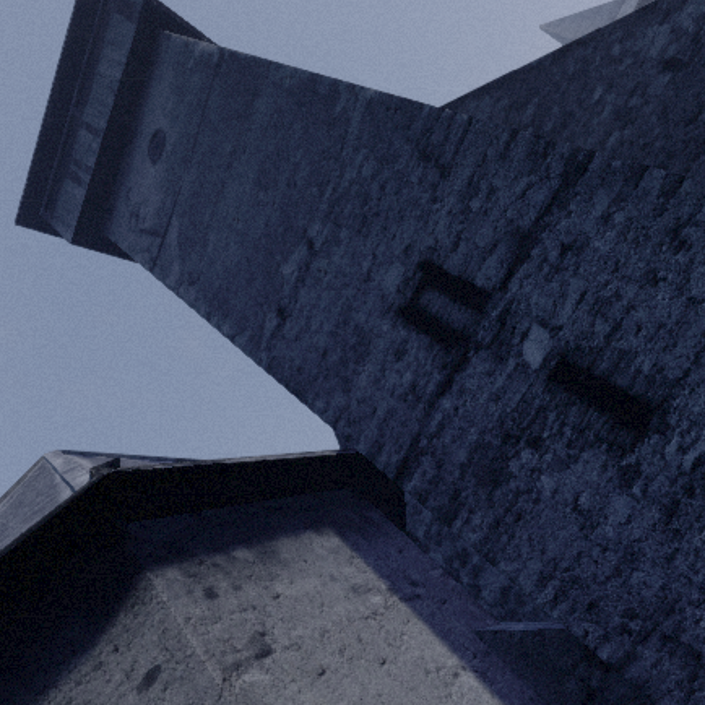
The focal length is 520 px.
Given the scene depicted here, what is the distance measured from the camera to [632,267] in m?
3.97

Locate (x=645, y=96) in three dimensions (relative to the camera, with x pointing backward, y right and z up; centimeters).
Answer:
(-636, 348, 299)

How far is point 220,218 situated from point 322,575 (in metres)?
4.93

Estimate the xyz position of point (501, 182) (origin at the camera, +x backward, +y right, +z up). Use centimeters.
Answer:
(-475, 133, 148)

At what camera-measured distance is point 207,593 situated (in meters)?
3.76

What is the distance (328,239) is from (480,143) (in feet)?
6.21

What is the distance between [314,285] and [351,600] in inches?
134

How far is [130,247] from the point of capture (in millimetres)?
8715

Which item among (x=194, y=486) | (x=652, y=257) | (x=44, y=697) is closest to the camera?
(x=44, y=697)

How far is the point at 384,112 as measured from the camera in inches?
224

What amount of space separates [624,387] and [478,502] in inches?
61.6

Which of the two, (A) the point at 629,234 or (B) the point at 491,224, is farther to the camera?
(B) the point at 491,224

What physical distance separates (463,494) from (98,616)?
305 cm

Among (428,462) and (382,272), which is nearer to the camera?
(428,462)

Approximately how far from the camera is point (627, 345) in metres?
3.91

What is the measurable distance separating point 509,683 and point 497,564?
1.04 meters

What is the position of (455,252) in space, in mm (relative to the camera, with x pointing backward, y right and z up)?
(-4951, 975, 914)

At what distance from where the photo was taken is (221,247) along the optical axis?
7.21 m

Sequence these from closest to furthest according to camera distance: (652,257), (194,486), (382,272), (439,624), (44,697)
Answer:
(44,697), (652,257), (194,486), (439,624), (382,272)

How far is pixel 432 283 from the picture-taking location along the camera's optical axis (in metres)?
5.07

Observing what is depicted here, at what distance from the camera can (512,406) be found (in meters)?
4.42

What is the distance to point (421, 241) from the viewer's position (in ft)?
17.1

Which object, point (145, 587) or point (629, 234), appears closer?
point (145, 587)
